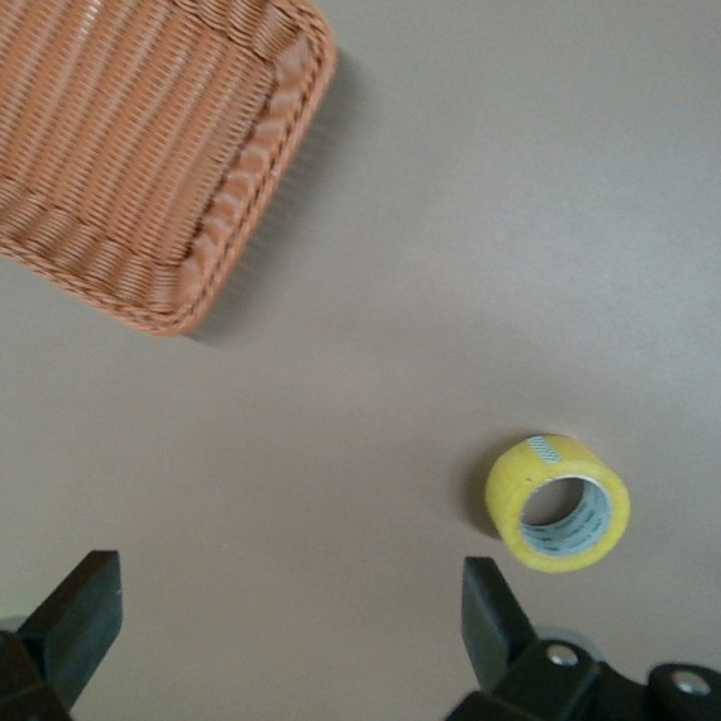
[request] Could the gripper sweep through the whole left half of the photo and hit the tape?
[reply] No
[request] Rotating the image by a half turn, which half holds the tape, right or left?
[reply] Left
